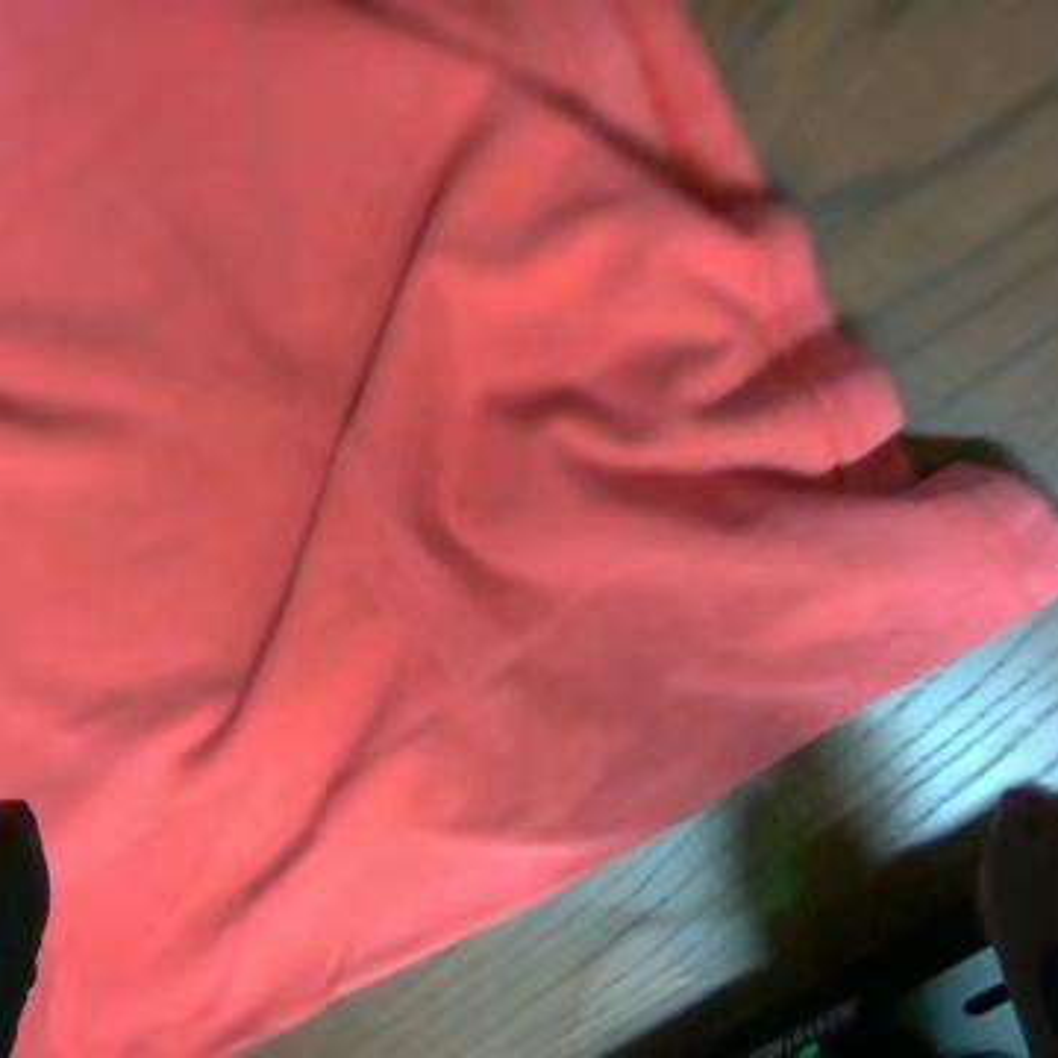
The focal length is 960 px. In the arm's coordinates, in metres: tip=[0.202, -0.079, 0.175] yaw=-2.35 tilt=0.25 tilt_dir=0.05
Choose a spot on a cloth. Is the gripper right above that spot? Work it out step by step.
Cloth: pixel (257, 480)
Going straight down, the gripper lands at: (635, 481)
Offset right in the picture: about -0.117 m
Offset up in the picture: about -0.005 m
Picture right, in the arm's axes = (cos(yaw), sin(yaw)) = (cos(-2.35), sin(-2.35)) = (-0.703, -0.711)
Picture up, in the arm's axes = (-sin(yaw), cos(yaw)) = (0.711, -0.703)
Move = offset right * picture right + offset up * picture up = -0.117 * (-0.703, -0.711) + (-0.005) * (0.711, -0.703) = (0.079, 0.087) m
New position = tip + move = (0.202, -0.079) + (0.079, 0.087) = (0.281, 0.008) m
Length of the move = sqrt(0.079^2 + 0.087^2) = 0.118 m
Lined up (within 0.02 m)? 0.118 >= 0.02, so no
